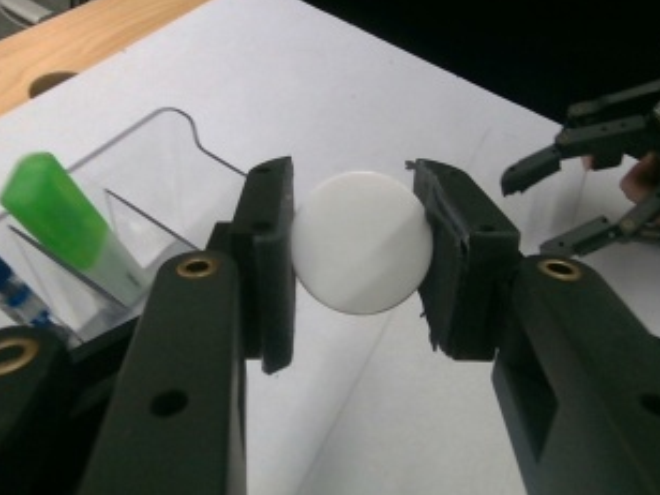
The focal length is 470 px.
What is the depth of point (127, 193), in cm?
21.5
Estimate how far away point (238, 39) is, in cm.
43.2
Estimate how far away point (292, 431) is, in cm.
23.4
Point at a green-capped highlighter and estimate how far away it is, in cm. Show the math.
Location: (41, 196)
Opposite edges: (56, 254), (97, 213)
Apparent span = sqrt((97 - 56)**2 + (254 - 213)**2) = 58 px
Physical span ~ 1.9 cm
Distance = focal length * physical span / apparent span = 470 * 1.9 / 58 = 15.4 cm
